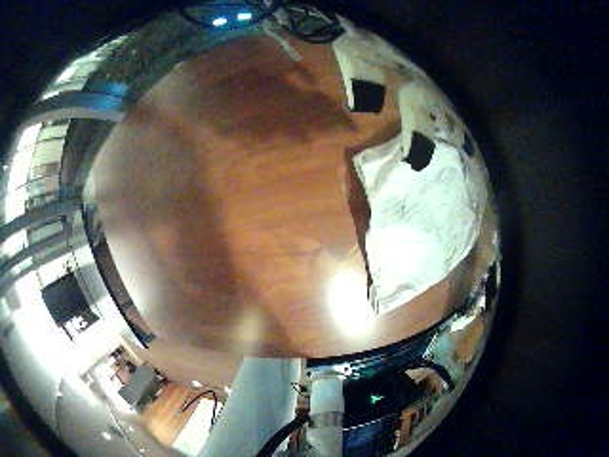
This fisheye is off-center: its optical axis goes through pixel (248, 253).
Given the point at (x=225, y=204) and the point at (x=155, y=349), the farther one from the lens is the point at (x=155, y=349).
The estimated depth of the point at (x=214, y=164) from the camera is 16.0 cm.
The distance between the camera and the point at (x=141, y=227) comes out to 23.6 cm.
